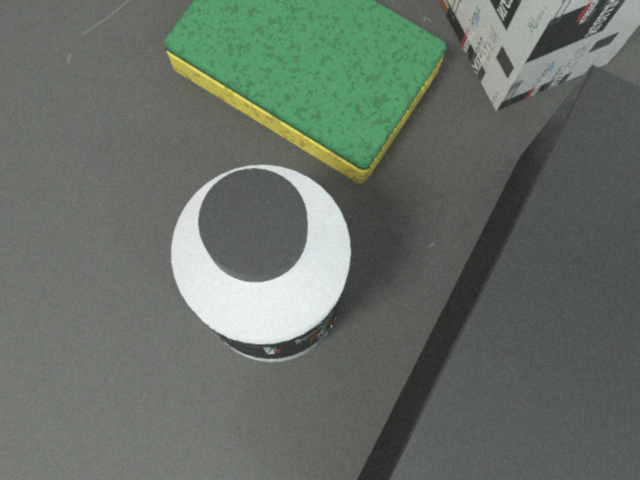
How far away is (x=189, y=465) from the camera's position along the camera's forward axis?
333 millimetres

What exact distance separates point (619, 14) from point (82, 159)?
230mm

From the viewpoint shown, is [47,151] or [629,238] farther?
[47,151]

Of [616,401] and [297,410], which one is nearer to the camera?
[616,401]

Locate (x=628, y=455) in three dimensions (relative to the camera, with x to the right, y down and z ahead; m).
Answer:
(0.091, 0.063, 0.241)

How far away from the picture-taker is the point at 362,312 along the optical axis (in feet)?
1.141

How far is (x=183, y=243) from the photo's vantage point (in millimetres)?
254

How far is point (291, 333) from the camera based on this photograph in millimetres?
256

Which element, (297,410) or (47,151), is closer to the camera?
(297,410)

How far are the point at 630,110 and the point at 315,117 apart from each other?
0.127 metres

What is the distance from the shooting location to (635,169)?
0.855ft

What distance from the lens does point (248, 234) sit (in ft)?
0.732

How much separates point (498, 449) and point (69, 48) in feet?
0.850

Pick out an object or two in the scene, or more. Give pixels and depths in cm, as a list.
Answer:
- bottle [263, 260]: 22.2 cm

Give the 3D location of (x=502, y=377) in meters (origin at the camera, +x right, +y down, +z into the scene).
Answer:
(0.055, 0.041, 0.246)

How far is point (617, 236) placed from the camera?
0.839 feet

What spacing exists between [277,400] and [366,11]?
169mm

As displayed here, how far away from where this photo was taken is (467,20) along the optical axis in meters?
0.356
